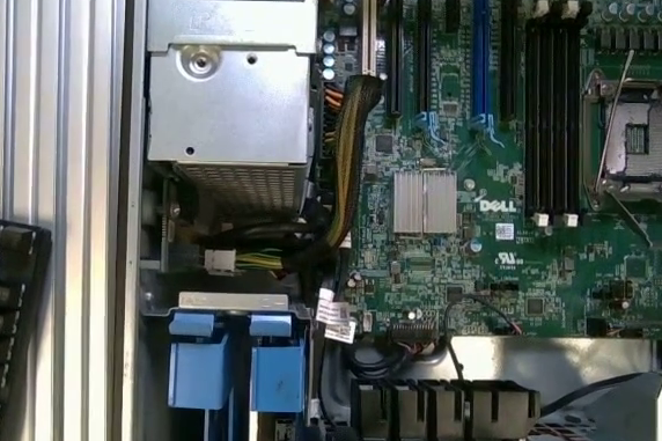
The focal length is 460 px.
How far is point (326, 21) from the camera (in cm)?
32.0
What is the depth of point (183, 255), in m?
0.199
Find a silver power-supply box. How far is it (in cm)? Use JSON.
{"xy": [230, 45], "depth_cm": 17.6}
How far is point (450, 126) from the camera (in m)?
0.322
